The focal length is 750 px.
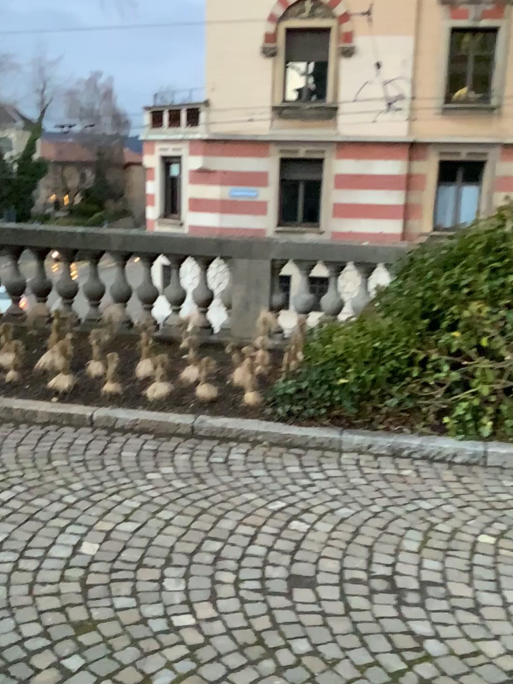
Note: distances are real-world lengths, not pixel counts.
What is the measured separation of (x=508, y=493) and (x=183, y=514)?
69.4 inches

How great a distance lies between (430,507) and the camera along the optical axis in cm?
384

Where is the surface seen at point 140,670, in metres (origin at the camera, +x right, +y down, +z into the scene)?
(-0.38, 1.08, 2.46)

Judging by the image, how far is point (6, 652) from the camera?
8.23ft

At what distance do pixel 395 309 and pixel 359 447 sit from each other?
934 millimetres

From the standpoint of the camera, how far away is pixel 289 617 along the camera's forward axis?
111 inches

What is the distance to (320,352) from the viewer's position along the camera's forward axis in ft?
16.1

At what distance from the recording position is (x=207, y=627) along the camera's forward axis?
2.72 metres

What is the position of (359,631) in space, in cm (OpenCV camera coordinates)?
(38, 106, 275)

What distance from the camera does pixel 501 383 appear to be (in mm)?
4704

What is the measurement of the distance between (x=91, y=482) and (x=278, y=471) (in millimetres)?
1037

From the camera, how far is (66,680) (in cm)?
239

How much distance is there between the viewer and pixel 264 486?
4029 millimetres

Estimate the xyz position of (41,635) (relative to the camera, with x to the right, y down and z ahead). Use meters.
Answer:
(-0.76, 1.03, 2.62)

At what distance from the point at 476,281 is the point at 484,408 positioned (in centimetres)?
80

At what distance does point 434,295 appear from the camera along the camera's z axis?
482 centimetres
